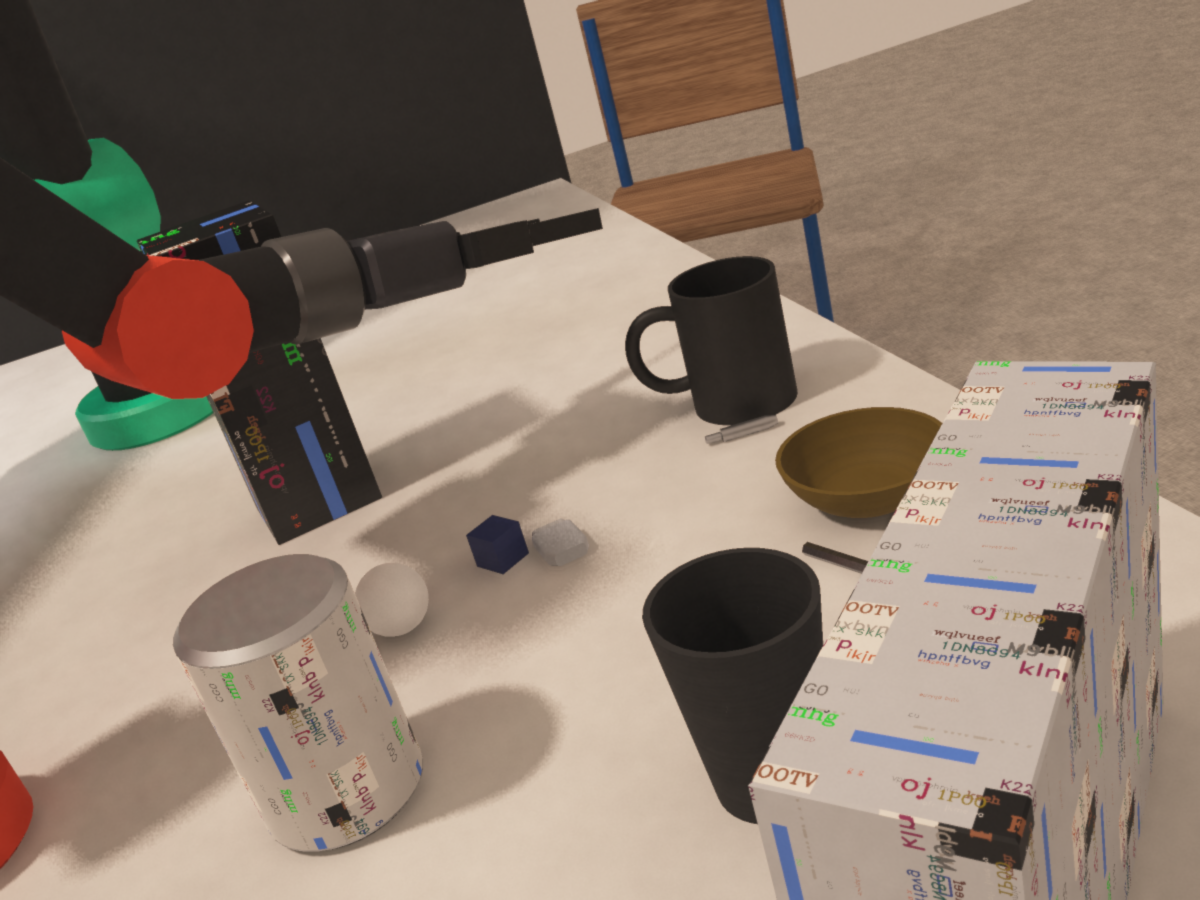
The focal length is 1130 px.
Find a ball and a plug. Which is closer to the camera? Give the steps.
Ball: pixel (392, 599), depth ≈ 59.5 cm
Plug: pixel (742, 429), depth ≈ 71.7 cm
Comparison: 59.5 < 71.7
Closer: ball
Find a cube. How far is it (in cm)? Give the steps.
Pixel: (497, 544)
Edge pixels: (488, 518), (507, 570)
Apparent size = √((507 − 488)² + (570 − 518)²) = 55 px
Physical size ≈ 3.2 cm
Depth = focal length × physical size / apparent size = 1130 × 3.2 / 55 = 65.7 cm
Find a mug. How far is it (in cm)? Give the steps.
Pixel: (724, 341)
Edge pixels: (627, 360), (786, 331)
Apparent size = √((786 − 627)² + (360 − 331)²) = 162 px
Physical size ≈ 10.5 cm
Depth = focal length × physical size / apparent size = 1130 × 10.5 / 162 = 73.2 cm
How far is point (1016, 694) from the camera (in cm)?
25.9
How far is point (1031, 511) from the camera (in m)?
0.319
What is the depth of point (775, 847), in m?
0.262
